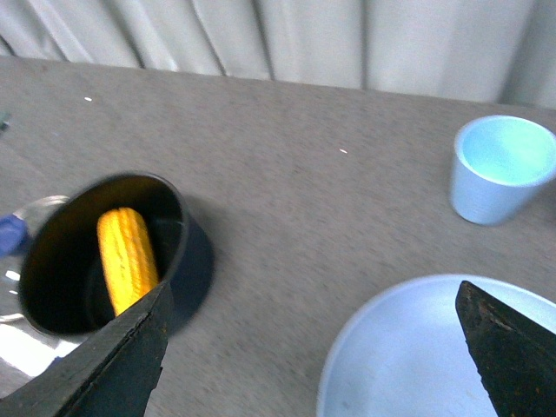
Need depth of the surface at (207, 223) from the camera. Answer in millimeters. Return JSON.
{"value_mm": 416}
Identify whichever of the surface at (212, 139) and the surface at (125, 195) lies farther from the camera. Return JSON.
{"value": "surface at (212, 139)"}
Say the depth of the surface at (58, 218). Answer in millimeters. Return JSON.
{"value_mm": 355}
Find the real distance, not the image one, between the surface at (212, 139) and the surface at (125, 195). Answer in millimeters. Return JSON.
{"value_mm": 163}
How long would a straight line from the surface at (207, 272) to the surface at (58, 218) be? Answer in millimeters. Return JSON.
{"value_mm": 163}
